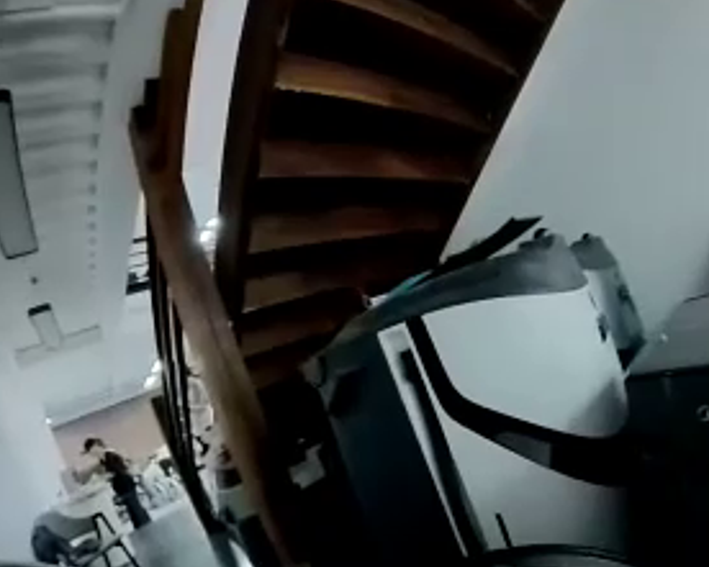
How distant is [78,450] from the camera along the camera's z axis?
3.823 m

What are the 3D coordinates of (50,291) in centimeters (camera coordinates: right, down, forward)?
(-267.7, -6.2, 305.4)

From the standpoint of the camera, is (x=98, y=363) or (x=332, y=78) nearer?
(x=332, y=78)

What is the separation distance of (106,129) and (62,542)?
8.397 ft

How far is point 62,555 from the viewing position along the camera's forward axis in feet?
6.095

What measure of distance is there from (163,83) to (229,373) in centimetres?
114.7

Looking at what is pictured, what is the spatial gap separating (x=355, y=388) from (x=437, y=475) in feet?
0.877

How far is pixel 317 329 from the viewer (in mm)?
1898

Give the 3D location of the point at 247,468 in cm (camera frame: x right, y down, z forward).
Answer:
(-43.2, 70.2, 137.8)

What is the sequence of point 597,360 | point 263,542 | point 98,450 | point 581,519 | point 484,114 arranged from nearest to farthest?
point 581,519, point 597,360, point 263,542, point 484,114, point 98,450

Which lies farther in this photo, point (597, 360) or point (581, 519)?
point (597, 360)

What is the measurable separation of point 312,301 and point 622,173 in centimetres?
149.9

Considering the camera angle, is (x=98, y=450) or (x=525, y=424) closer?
(x=525, y=424)

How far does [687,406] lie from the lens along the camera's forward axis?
316 mm

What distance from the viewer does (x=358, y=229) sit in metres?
1.695

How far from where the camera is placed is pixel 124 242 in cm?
299.4

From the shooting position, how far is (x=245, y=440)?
4.563ft

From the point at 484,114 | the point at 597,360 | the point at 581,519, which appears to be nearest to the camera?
the point at 581,519

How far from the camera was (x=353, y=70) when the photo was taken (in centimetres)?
131.9

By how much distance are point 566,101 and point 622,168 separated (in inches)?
15.33

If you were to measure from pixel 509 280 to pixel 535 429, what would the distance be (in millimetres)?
275

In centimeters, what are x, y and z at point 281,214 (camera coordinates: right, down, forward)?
(-27.3, -26.3, 149.0)

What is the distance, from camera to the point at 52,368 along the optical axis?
149.15 inches
